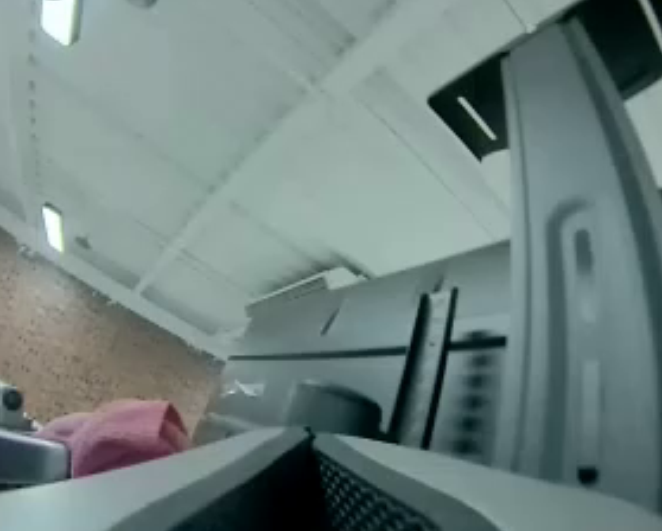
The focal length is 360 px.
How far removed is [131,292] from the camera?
438.6 cm

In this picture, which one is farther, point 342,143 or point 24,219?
point 24,219

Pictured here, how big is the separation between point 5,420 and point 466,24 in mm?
1605

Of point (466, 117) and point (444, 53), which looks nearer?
point (466, 117)

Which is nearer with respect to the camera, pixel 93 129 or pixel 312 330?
pixel 312 330

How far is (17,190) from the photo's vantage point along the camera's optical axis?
3195mm

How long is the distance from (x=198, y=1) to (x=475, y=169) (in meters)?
1.544

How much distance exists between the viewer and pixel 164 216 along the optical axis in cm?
285.4

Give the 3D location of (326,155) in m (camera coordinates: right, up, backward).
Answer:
(-0.024, 0.608, -1.905)

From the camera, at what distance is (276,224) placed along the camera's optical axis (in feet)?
8.429

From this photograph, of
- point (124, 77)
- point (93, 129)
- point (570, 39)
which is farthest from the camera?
point (93, 129)

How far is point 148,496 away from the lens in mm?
67

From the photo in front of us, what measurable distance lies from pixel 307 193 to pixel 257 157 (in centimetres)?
42.5

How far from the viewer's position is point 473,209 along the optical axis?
1926mm

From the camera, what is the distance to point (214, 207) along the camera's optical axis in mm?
2443

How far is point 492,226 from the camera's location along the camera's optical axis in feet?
6.496

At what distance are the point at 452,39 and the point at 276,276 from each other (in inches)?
96.31

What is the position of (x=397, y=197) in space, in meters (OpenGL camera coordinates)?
(0.385, 0.390, -2.021)

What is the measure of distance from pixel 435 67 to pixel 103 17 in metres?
1.701

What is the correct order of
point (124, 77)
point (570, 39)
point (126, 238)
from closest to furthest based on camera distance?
point (570, 39), point (124, 77), point (126, 238)

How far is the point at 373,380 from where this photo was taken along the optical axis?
337mm

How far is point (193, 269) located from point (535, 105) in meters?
3.676

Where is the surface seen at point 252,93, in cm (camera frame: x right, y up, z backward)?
(-39.2, 87.3, -166.8)
